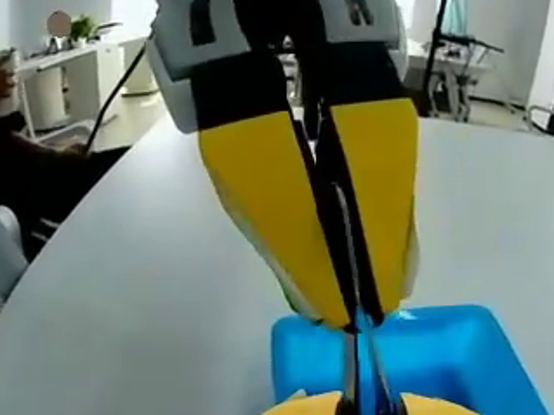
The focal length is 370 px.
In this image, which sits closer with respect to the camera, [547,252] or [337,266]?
[337,266]

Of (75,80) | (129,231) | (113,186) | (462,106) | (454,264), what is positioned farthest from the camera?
(75,80)

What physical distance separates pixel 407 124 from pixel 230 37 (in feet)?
0.174

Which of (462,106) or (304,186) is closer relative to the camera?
(304,186)

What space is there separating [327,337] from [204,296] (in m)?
0.118

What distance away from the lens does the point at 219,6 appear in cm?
9.9

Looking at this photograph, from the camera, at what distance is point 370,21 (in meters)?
0.095

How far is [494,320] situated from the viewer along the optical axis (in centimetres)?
16.6

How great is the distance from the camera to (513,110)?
359.7cm

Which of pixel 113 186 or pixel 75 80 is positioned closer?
pixel 113 186

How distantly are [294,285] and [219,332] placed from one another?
0.180 metres

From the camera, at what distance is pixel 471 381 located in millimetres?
174

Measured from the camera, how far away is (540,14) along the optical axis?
3132mm

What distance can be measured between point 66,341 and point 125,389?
0.223 ft

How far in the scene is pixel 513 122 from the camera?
10.674ft

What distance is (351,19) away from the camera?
97 millimetres

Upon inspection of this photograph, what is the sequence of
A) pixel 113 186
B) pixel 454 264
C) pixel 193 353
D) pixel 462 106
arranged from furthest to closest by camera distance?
pixel 462 106
pixel 113 186
pixel 454 264
pixel 193 353

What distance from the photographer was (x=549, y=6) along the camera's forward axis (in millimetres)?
2963

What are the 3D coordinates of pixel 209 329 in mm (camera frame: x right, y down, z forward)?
(-49, 80, 239)

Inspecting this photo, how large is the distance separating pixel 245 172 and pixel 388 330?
0.140 metres

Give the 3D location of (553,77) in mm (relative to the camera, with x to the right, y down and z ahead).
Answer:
(2943, -1554, 3048)

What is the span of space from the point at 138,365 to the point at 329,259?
0.192 metres

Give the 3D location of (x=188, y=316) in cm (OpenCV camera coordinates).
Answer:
(-6.5, 7.5, 24.7)
